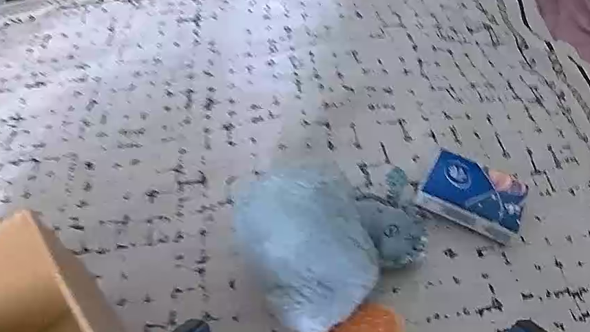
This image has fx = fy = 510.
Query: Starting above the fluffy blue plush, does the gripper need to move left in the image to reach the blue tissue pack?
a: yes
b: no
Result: b: no
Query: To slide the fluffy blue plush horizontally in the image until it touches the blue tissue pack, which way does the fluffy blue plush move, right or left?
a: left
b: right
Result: b: right
